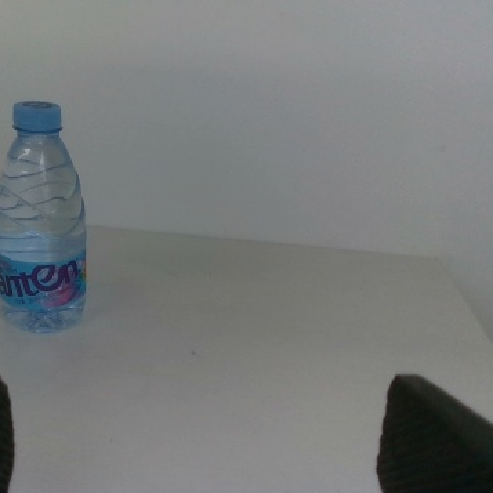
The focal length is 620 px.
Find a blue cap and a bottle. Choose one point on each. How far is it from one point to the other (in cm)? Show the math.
Blue cap: at (35, 115), depth ≈ 42.8 cm
Bottle: at (40, 207), depth ≈ 44.2 cm
Difference in the image plane ≈ 6.2 cm
Depth difference = 44.2 − 42.8 = 1.4 cm
Straight-line distance = √(difference in the image plane² + depth difference²) = √(6.2² + 1.4²) = 6.4 cm
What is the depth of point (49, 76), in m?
0.618
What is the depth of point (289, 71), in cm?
59.1
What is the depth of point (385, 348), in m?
0.494
